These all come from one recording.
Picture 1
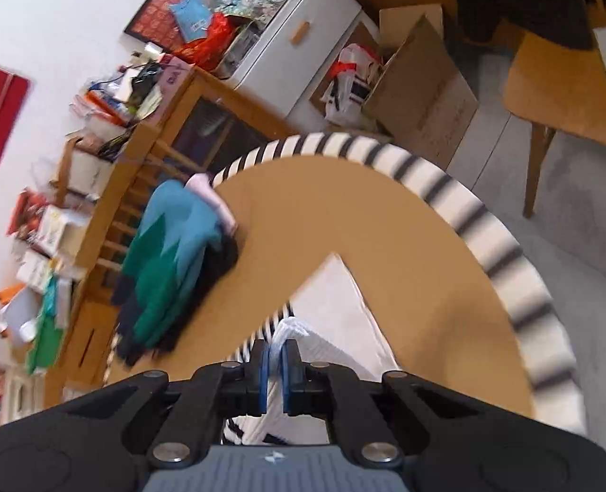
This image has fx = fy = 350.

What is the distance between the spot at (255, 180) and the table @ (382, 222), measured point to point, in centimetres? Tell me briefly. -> Roughly 24.7cm in a straight line.
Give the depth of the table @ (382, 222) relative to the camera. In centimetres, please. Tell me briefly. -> Depth: 31.8cm.
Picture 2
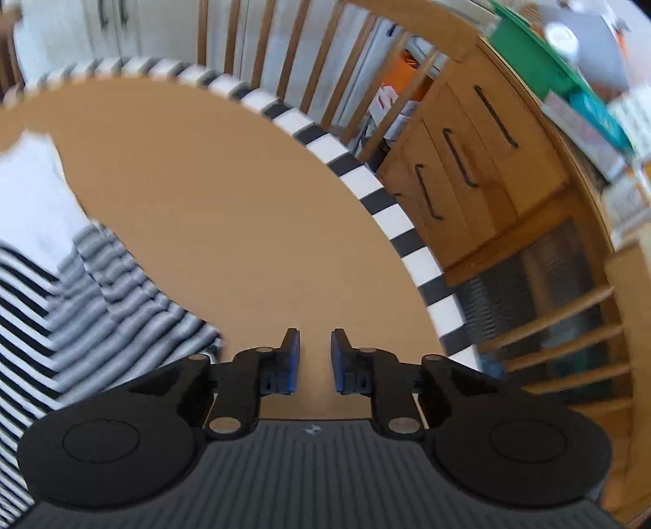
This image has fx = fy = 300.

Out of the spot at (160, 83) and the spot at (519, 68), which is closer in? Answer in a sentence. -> The spot at (160, 83) sits closer.
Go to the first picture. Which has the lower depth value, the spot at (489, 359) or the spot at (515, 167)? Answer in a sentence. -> The spot at (489, 359) is closer to the camera.
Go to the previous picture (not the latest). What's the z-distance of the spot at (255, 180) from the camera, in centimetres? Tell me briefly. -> About 50.7cm.
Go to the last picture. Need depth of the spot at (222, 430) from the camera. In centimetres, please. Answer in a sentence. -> The camera is 5.4cm from the spot at (222, 430).
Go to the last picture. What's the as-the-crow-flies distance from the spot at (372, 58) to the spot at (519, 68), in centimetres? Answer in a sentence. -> It comes to 57.3cm.
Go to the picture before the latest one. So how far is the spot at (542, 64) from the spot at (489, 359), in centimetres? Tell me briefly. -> About 65.3cm apart.
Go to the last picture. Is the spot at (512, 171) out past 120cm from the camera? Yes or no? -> no
